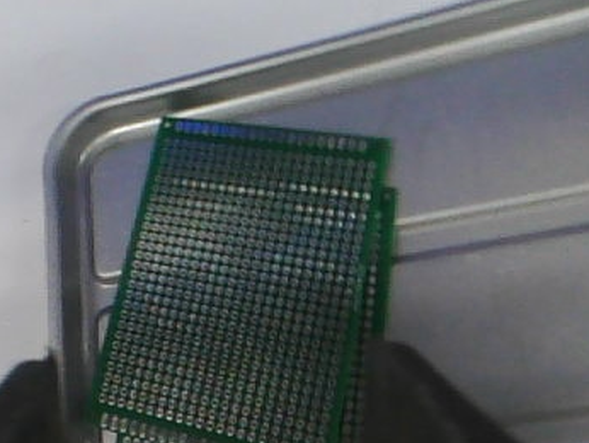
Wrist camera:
What is the true 3D distance from the surface at column 366, row 235 to the surface at column 360, row 46 in centimetres? Round it.
5 cm

Farther one, the surface at column 448, row 423 or the surface at column 564, row 382?
the surface at column 564, row 382

Depth to the surface at column 128, row 2, please. Give it in centimetres. Round it.
24 cm

Could you estimate how far the surface at column 360, row 46 is from the camera in centimetres? Round it.
21 cm

Is distance camera to the surface at column 366, row 235 smaller than 12 cm?
no

I'd like the distance from the camera to the surface at column 223, row 377. Give it in centimetres. Round it.
20 cm

I'd like the distance from the camera to the surface at column 305, row 373. Give it in centimetres. Round it.
19 cm

